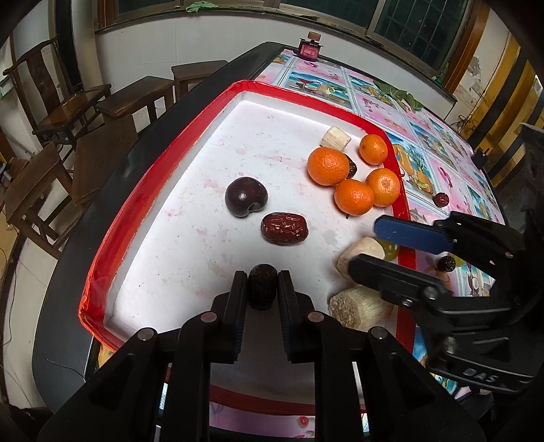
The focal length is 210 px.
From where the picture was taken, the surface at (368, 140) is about 19.9 centimeters away.
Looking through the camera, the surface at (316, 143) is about 21.5 centimeters away.
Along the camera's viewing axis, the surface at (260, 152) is 19.3 centimeters out.
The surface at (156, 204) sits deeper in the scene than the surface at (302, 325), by 6.5 centimeters.
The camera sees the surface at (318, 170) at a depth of 16.3 centimeters.
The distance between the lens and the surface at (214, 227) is 14.6 centimeters.
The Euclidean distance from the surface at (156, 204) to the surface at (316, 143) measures 17.4 centimeters.
